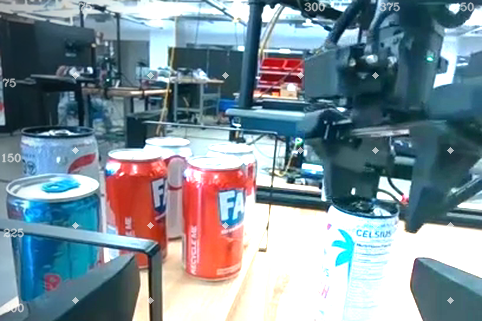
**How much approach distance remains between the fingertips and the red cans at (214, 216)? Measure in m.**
0.249

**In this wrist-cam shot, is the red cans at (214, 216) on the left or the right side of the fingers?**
left

